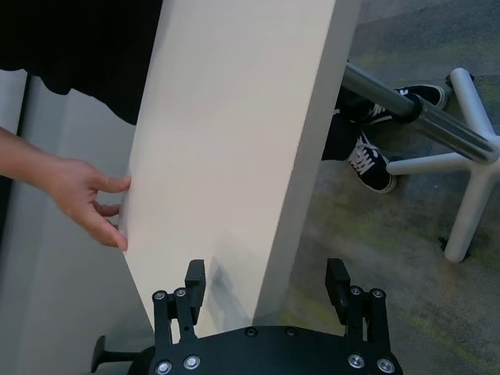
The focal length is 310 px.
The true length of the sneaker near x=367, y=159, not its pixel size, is 17.4 cm.
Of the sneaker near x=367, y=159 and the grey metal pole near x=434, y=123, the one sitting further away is the sneaker.
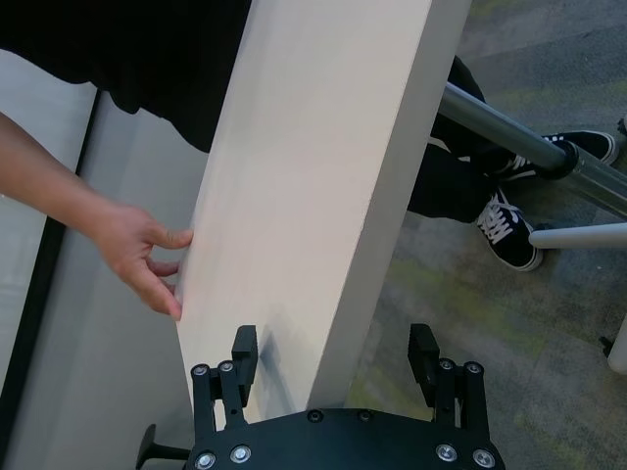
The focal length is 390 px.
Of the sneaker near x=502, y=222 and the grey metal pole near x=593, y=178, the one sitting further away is the sneaker.
